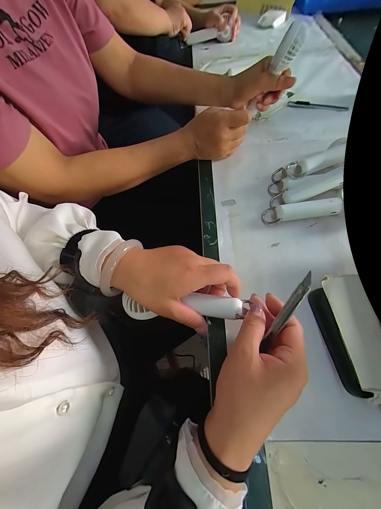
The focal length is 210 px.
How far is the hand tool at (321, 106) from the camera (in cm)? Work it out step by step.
Opposite edges: (287, 103), (349, 108)
True size across the line of sight ≈ 13.5 cm
Size in pixels = √((349 − 287)² + (108 − 103)²) = 62 px
Depth = focal length × true size / size in pixels = 210 × 13.5 / 62 = 45.7 cm
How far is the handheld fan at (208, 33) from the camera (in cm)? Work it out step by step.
Opposite edges: (185, 41), (231, 32)
True size across the line of sight ≈ 13.5 cm
Size in pixels = √((231 − 185)² + (41 − 32)²) = 47 px
Depth = focal length × true size / size in pixels = 210 × 13.5 / 47 = 60.3 cm
